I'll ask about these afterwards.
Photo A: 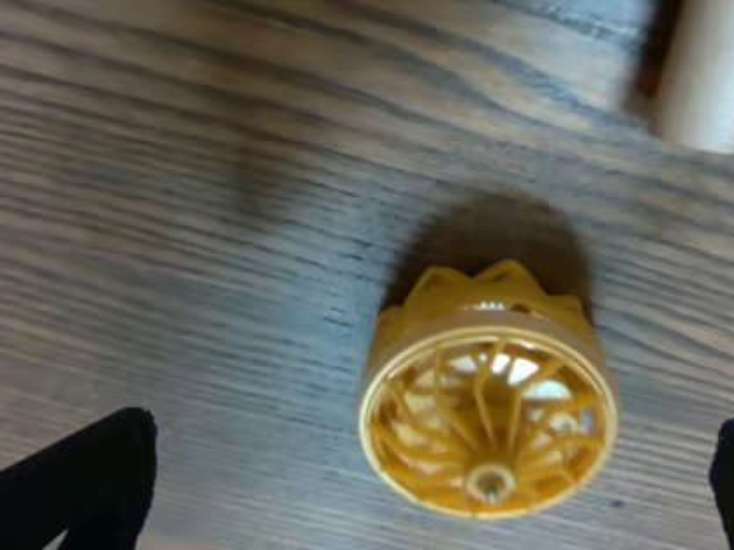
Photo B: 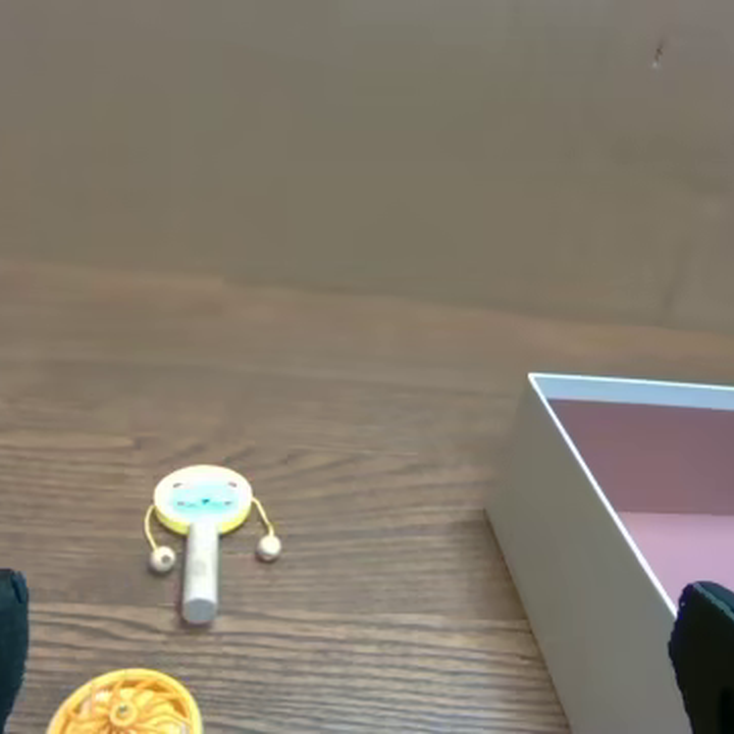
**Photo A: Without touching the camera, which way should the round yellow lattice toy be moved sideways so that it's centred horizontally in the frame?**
left

